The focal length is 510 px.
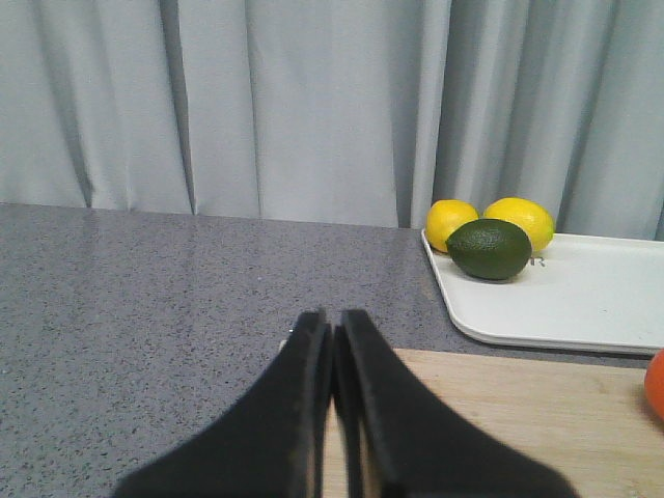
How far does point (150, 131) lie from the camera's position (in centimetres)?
65.3

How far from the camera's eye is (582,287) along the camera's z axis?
0.551 m

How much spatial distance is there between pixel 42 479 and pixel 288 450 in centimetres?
29.0

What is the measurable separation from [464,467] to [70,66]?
0.700m

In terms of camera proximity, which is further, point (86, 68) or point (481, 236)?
point (86, 68)

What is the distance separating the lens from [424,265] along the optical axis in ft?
1.921

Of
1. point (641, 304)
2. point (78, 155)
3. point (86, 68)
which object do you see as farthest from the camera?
point (78, 155)

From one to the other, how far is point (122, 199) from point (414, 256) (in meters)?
0.398

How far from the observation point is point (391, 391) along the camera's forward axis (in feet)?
0.269

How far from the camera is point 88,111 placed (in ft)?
2.129

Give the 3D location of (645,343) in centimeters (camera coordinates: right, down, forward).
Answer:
(26.2, 9.9, 42.9)

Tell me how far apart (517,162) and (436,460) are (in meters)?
0.718

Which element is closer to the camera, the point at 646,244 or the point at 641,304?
the point at 641,304

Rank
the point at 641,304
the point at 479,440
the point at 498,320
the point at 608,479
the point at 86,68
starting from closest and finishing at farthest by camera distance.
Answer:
the point at 479,440, the point at 608,479, the point at 498,320, the point at 641,304, the point at 86,68

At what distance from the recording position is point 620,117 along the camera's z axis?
2.209 ft

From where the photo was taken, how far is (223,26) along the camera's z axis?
23.95 inches

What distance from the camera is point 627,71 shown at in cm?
65.5

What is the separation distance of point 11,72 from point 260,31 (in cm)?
31.2

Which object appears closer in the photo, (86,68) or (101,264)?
(101,264)

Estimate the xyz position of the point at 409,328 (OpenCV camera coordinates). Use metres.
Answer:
(0.068, 0.092, 0.456)

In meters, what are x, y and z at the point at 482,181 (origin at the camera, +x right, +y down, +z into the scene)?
(0.211, -0.063, 0.718)

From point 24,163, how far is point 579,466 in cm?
70.3

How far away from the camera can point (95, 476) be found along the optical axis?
0.287 metres
